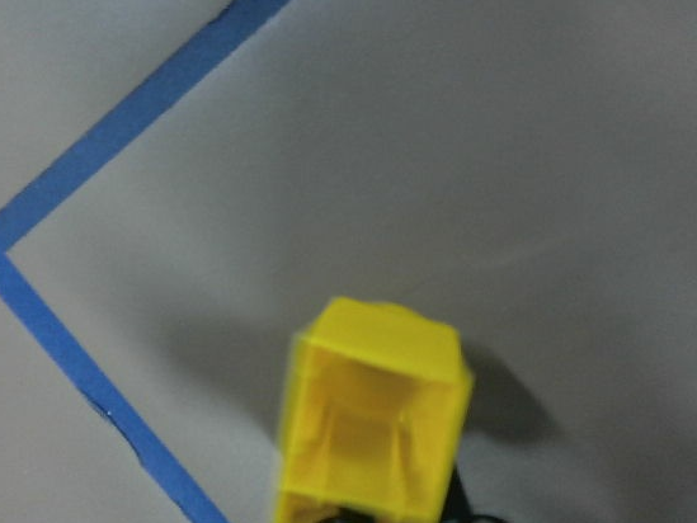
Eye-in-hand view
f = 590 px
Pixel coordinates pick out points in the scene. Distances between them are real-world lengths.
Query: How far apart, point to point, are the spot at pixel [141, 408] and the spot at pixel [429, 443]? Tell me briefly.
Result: Somewhere around 0.091 m.
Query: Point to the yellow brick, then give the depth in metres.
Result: [370, 442], 0.158 m
